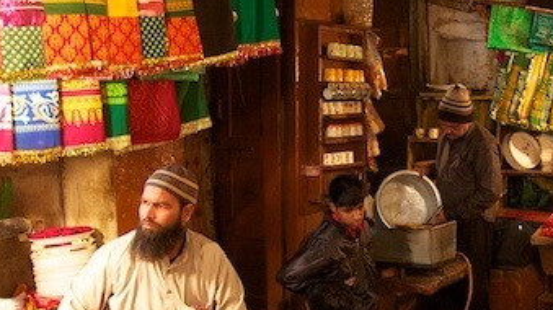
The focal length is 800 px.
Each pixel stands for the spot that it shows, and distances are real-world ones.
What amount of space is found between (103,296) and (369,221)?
8.43 ft

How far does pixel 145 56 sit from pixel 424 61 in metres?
5.03

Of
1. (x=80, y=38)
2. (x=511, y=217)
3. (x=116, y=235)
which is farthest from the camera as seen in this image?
(x=511, y=217)

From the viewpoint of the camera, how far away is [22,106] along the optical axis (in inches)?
168

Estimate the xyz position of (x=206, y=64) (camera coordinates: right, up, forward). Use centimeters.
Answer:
(-41, 54, 496)

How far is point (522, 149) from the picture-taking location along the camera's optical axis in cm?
849

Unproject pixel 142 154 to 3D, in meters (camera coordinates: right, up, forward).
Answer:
(-0.85, 0.00, 5.28)

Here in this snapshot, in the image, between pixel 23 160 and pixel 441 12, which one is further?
pixel 441 12

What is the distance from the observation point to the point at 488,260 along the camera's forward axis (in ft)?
22.2

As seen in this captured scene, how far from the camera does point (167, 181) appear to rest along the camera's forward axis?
12.7ft

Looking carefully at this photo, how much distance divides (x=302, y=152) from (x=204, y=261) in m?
2.58

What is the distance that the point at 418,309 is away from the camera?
676 cm

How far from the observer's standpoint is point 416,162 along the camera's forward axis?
28.3ft

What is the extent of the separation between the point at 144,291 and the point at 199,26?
172 centimetres

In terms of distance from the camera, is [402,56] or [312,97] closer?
[312,97]

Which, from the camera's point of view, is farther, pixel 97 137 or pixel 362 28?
pixel 362 28

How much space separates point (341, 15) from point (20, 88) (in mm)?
3305

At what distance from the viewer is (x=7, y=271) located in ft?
15.2

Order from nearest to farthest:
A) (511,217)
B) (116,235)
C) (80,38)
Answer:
(80,38) → (116,235) → (511,217)

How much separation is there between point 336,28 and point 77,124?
2751 millimetres

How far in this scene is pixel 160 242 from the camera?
3.84 meters

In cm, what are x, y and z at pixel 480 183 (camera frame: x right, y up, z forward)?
(171, -24, 662)

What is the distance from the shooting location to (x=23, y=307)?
14.6 feet
